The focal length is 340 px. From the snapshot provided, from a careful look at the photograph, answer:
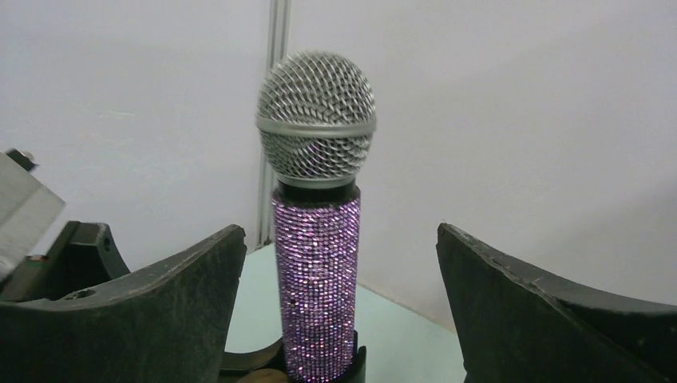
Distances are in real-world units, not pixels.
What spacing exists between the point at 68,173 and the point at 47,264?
47.8cm

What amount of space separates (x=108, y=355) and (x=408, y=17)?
660mm

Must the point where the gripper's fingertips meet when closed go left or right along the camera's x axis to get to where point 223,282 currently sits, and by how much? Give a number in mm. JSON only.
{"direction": "left", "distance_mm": 41}

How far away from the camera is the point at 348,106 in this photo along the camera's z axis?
0.412 feet

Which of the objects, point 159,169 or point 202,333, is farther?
point 159,169

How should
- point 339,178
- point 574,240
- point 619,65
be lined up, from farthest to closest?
point 574,240 → point 619,65 → point 339,178

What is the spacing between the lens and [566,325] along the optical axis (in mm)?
64

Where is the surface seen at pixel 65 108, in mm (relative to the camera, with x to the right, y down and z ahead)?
(-398, -121, 489)

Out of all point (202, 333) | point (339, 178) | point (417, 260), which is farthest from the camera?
point (417, 260)

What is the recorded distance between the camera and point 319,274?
0.151m

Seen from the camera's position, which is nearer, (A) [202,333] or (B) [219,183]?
(A) [202,333]

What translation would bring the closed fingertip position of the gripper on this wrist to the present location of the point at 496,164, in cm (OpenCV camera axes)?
(26.3, -6.4, 42.8)

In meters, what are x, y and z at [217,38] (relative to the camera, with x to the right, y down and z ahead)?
(-0.235, -0.293, 0.648)

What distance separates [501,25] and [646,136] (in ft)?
0.845

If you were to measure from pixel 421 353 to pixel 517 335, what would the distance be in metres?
0.577

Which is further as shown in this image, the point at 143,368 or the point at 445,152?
the point at 445,152

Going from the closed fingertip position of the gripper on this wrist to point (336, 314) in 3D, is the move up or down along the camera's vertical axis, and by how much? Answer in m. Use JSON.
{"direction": "down", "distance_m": 0.041}

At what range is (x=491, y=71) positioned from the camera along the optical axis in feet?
1.812

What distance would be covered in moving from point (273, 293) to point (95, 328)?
0.666 meters

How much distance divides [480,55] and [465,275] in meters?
0.540

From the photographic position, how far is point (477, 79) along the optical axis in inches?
22.30

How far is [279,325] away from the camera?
2.000 ft

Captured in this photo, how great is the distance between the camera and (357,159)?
0.446 ft

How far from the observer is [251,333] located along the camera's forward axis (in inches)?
22.91

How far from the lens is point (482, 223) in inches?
24.00

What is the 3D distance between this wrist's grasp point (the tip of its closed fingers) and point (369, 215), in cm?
59.0

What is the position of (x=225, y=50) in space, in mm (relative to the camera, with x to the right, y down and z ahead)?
(-228, -279, 671)
